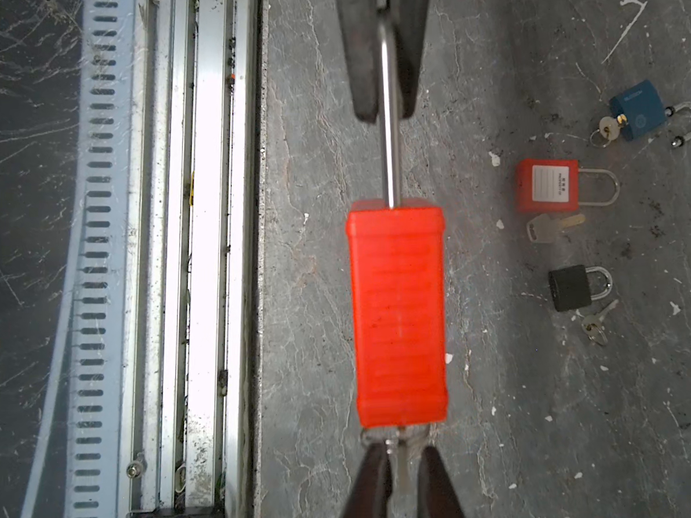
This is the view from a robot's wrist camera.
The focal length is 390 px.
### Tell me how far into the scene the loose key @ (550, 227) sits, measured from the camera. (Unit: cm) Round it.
31

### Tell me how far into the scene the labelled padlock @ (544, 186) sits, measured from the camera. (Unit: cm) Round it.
29

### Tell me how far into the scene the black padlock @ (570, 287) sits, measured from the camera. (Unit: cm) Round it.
30

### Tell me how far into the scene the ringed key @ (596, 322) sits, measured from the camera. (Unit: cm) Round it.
31

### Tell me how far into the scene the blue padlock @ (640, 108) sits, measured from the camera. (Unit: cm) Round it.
29

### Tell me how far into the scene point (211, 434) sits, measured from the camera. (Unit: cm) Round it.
33

